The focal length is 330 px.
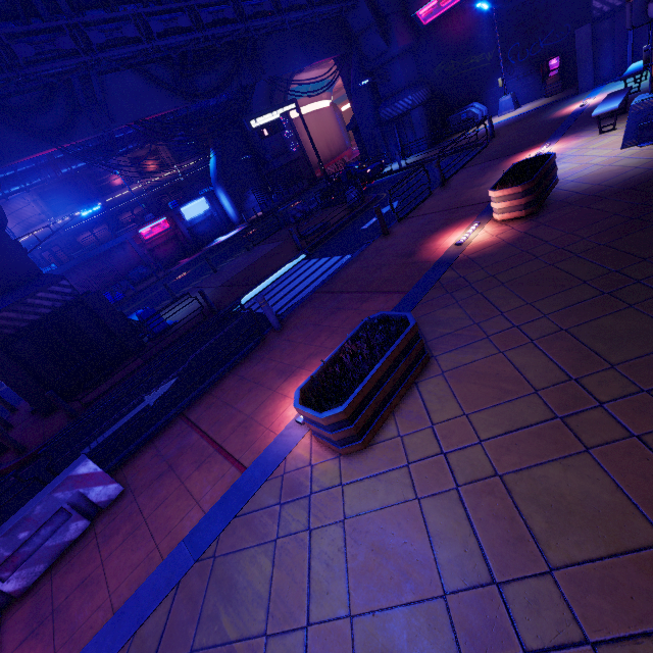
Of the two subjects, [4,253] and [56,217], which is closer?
[4,253]

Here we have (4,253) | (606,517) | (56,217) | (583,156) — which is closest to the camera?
(606,517)

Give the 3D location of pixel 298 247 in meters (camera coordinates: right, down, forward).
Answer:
(-1.31, -3.70, 15.26)

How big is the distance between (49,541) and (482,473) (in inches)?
260

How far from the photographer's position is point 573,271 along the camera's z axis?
5.59m

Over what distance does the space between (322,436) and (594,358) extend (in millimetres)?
3610

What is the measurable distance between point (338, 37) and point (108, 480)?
30.7 metres

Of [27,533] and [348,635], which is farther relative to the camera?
[27,533]

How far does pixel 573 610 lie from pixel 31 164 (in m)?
35.4

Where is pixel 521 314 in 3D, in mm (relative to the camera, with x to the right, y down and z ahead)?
(3158, -190, 5277)

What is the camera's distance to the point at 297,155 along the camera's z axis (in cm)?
3988

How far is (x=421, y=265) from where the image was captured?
8367 mm

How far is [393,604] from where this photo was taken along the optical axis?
9.60 ft

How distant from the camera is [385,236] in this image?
11.6 m

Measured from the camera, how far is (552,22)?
1869 centimetres

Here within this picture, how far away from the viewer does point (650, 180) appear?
274 inches

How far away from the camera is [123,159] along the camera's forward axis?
1485 inches

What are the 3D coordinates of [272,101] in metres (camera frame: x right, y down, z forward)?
(-6.00, -25.22, 36.59)

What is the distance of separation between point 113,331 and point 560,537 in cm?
1424

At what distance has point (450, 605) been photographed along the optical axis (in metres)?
2.75

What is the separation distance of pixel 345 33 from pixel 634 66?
19578mm

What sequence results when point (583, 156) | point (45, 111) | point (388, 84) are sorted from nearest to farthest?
point (583, 156) < point (45, 111) < point (388, 84)

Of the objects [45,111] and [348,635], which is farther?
[45,111]
